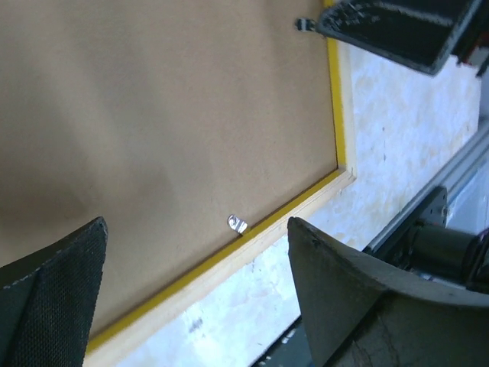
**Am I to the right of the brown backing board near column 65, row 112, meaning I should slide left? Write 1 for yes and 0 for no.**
1

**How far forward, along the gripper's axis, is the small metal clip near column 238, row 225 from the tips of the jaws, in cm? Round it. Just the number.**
4

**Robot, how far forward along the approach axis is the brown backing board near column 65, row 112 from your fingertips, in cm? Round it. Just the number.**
4

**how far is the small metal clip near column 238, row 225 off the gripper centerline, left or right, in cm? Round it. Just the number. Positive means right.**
+3

